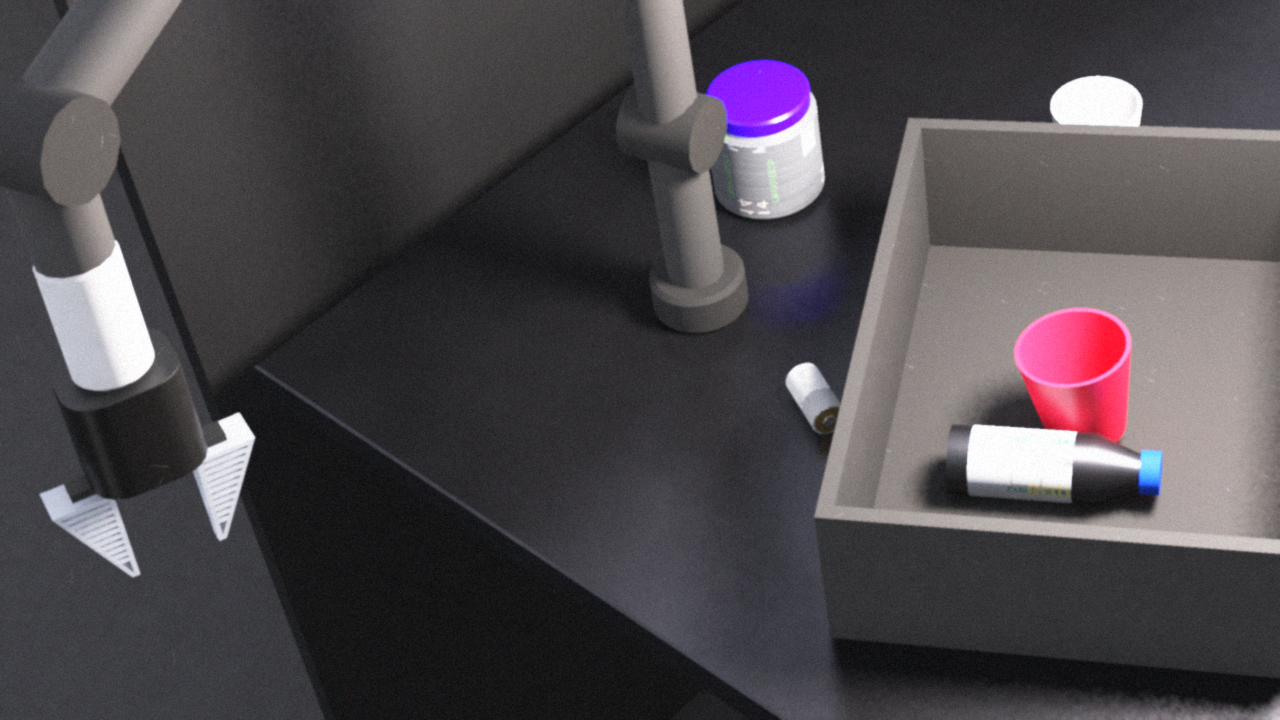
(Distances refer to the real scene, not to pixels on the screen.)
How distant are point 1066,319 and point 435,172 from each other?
609 millimetres

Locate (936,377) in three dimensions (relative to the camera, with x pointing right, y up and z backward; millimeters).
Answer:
(217, -13, -1763)

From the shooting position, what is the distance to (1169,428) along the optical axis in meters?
1.695

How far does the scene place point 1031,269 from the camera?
6.008ft

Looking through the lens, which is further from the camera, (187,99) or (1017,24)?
(1017,24)

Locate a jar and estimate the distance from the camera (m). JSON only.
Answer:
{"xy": [767, 141], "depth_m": 1.861}

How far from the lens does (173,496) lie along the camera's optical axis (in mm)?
3071

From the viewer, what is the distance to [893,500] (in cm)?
168.3

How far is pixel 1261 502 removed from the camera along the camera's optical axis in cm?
163.5

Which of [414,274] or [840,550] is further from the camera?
[414,274]

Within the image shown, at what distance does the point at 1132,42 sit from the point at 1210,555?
67.4 centimetres

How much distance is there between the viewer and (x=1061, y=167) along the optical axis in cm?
178.2

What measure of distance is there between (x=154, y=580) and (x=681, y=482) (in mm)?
1405

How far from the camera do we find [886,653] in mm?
1592

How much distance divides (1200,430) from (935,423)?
185 millimetres

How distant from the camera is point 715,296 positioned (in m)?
1.814

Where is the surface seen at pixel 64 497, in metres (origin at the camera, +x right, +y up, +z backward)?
(-0.311, -0.074, -1.302)

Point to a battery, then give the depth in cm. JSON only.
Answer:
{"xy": [814, 397], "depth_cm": 173.5}

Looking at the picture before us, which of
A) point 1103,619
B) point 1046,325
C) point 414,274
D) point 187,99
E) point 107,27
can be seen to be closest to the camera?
point 107,27
